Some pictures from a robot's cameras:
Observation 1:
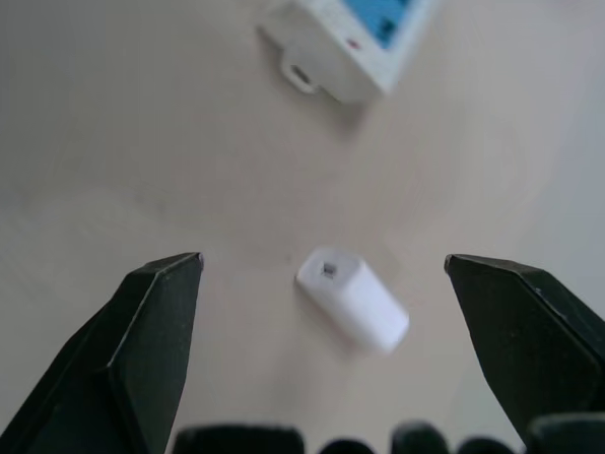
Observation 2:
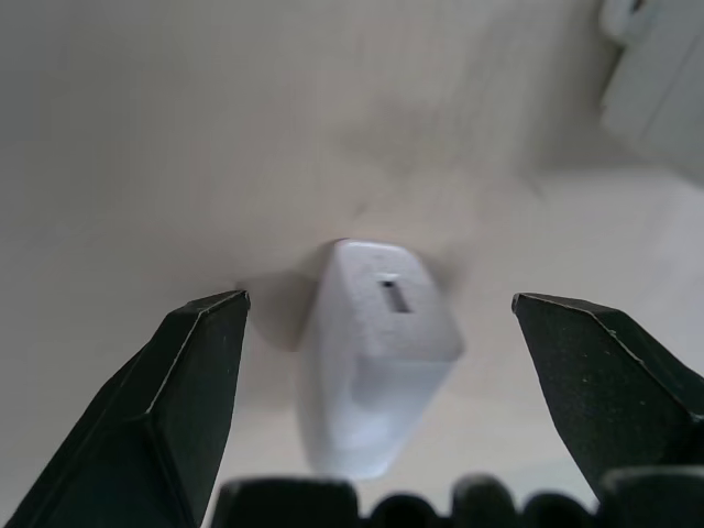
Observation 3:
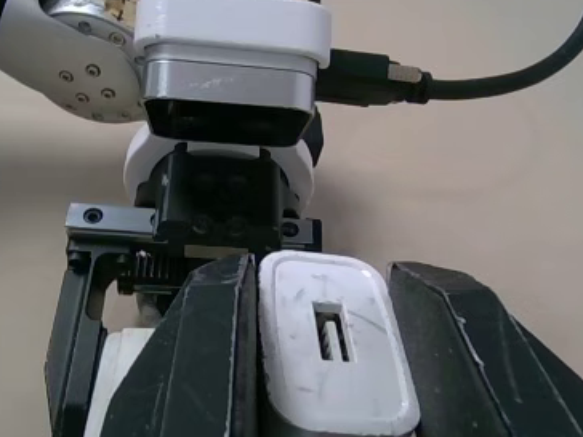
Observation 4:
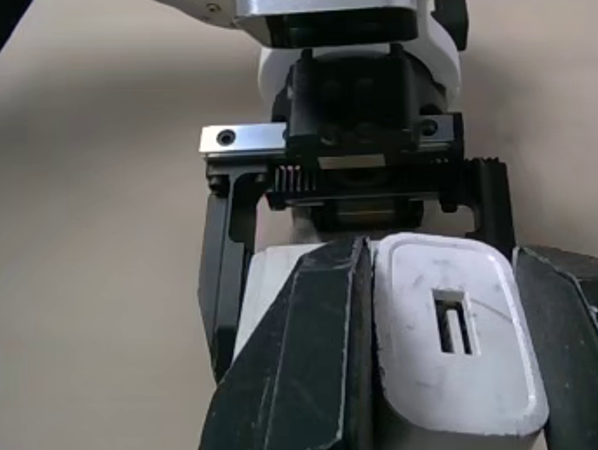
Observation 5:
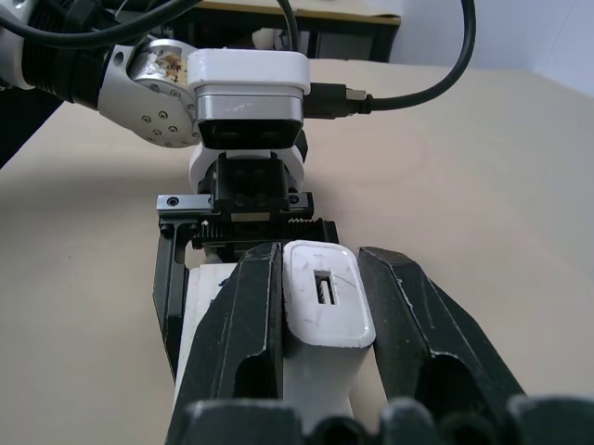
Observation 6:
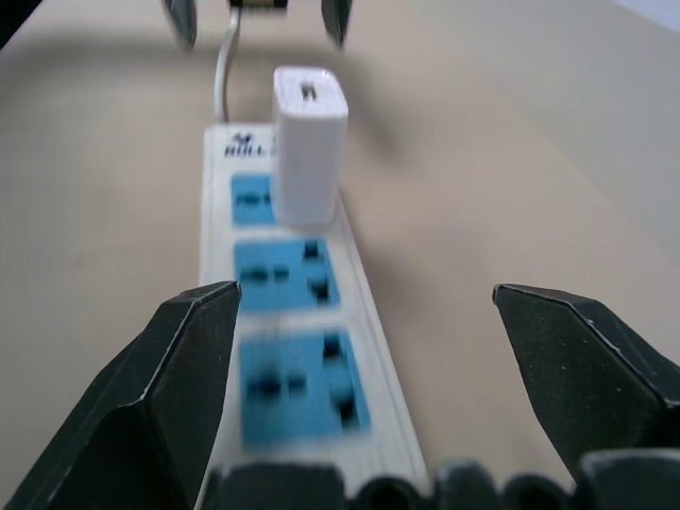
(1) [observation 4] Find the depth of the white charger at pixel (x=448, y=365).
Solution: Roughly 8.9 cm
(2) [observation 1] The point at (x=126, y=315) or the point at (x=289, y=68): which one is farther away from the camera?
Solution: The point at (x=289, y=68)
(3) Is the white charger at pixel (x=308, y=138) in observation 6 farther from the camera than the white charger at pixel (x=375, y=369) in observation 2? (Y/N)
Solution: Y
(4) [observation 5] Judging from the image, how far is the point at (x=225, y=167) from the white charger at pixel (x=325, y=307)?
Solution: Roughly 10.7 cm
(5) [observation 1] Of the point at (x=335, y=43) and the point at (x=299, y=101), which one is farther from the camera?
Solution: The point at (x=299, y=101)
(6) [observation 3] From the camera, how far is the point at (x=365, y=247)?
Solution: Roughly 27.4 cm
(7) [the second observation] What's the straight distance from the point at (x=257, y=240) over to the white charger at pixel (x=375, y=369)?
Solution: Roughly 4.0 cm
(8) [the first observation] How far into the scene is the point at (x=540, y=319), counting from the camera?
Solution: Roughly 6.9 cm
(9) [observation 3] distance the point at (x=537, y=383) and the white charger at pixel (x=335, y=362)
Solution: Roughly 3.0 cm
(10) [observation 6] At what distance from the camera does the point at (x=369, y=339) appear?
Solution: Roughly 14.7 cm
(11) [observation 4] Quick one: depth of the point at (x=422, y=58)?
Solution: Roughly 21.1 cm
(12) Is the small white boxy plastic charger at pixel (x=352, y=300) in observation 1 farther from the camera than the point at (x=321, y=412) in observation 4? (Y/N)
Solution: Y
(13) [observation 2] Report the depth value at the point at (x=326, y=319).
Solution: Roughly 10.7 cm
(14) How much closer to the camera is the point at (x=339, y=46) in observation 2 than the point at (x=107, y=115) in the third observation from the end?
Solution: 22.5 cm
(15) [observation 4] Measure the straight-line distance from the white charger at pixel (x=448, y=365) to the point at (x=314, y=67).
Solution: Roughly 12.8 cm
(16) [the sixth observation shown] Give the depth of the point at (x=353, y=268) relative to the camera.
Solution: Roughly 16.7 cm
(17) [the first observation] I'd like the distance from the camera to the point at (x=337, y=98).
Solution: Roughly 20.8 cm
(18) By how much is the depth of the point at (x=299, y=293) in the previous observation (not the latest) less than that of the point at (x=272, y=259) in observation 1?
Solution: 11.0 cm
